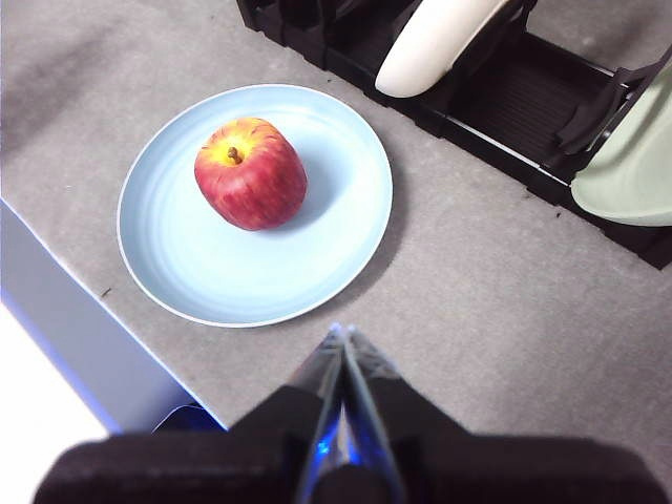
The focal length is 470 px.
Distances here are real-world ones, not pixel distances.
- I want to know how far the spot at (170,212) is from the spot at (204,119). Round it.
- I'd say 0.08 m.
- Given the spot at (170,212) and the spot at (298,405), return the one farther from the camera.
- the spot at (170,212)
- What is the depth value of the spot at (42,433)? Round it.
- I'd estimate 0.36 m.
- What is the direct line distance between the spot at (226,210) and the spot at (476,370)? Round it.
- 0.19 m
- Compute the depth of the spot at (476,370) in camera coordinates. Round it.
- Approximately 0.30 m.
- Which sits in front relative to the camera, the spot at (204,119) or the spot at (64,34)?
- The spot at (204,119).
